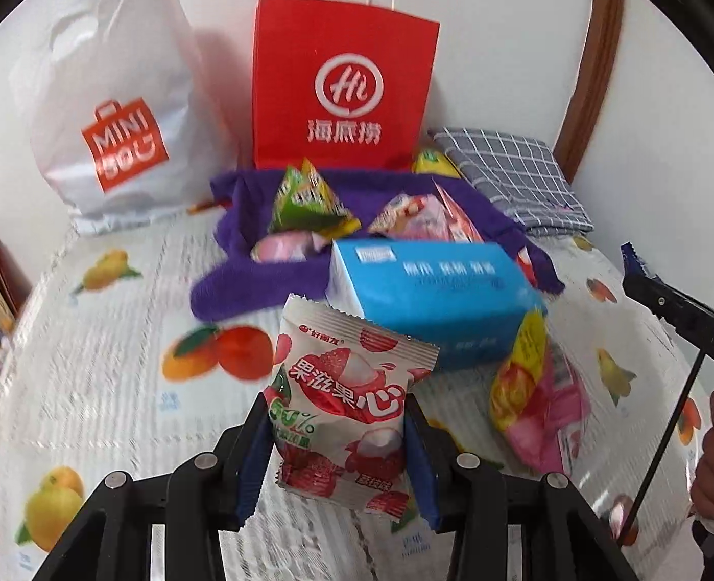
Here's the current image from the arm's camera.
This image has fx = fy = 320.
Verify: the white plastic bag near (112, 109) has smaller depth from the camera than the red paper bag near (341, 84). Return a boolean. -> true
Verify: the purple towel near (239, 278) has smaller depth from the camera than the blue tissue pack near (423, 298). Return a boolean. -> false
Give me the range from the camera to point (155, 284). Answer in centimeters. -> Somewhere near 24.4 centimeters.
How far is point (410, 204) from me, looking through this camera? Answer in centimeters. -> It's roughly 30.0 centimeters from the lens.
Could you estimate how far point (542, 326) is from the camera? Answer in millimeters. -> Maybe 151 millimeters.
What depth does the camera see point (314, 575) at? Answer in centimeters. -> The camera is 10.7 centimeters from point (314, 575).
